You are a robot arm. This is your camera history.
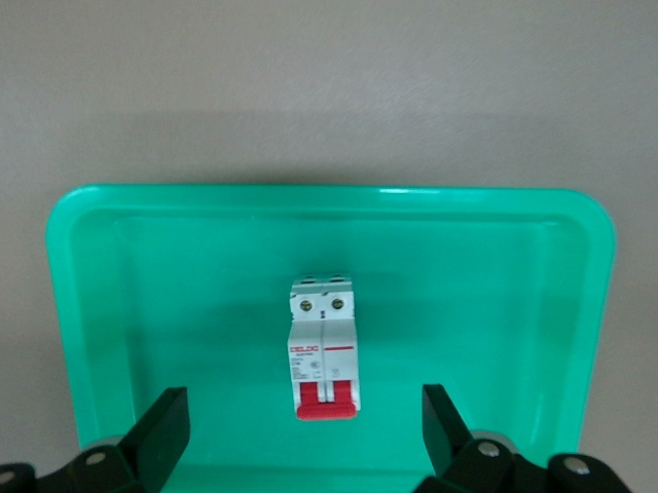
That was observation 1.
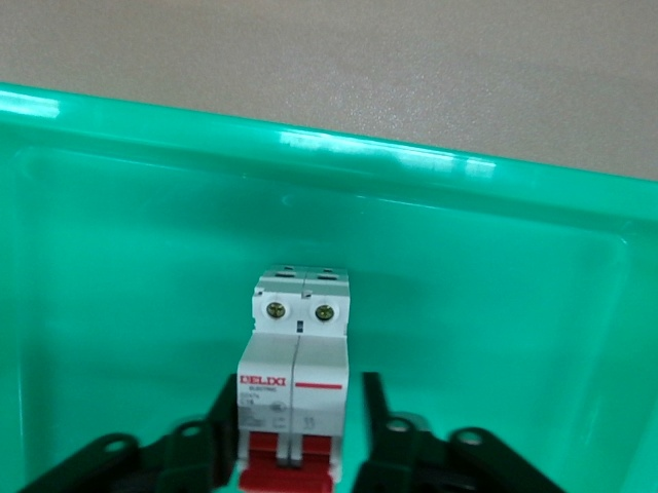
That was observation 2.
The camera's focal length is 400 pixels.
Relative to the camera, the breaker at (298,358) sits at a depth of 139 millimetres.
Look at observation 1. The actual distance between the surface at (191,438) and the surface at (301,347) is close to 152 millimetres.
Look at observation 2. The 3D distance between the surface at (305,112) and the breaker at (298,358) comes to 101 millimetres.
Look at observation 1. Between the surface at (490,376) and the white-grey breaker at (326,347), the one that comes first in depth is the white-grey breaker at (326,347).
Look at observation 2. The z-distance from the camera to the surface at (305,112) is 168 millimetres.
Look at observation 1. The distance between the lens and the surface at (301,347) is 212 millimetres.
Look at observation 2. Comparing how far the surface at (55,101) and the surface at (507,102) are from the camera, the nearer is the surface at (55,101).
